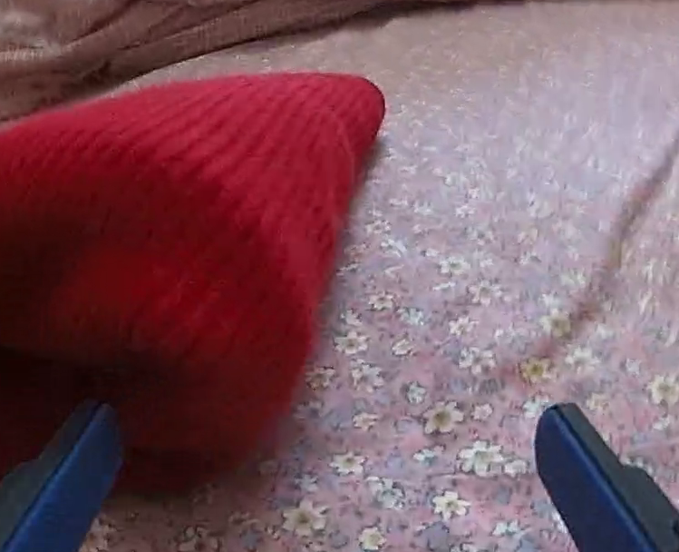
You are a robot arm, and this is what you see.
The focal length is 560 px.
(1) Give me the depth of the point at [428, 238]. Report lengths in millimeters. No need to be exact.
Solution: 214
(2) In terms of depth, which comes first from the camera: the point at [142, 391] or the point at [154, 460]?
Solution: point at [142, 391]
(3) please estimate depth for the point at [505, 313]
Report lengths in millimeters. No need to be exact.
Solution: 171
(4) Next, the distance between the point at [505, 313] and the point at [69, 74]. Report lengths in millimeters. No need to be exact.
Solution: 559
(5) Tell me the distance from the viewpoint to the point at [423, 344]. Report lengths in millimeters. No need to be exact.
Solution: 167
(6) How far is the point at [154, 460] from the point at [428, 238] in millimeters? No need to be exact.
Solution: 129
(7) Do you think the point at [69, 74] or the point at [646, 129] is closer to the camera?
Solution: point at [646, 129]
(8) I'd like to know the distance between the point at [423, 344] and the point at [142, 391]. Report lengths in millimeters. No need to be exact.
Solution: 84
